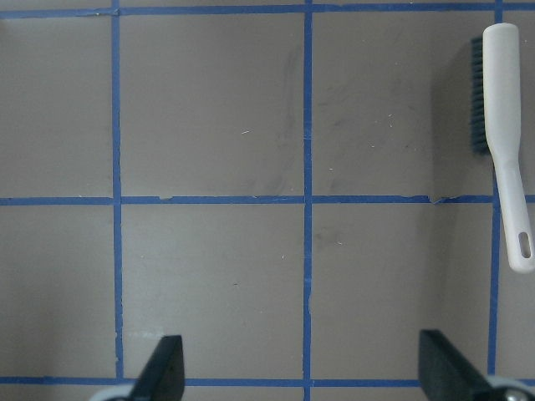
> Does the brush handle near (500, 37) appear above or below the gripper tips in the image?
above
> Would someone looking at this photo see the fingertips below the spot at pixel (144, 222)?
yes
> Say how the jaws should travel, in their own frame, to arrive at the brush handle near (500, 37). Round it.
24 centimetres right, 21 centimetres up and 29 centimetres forward
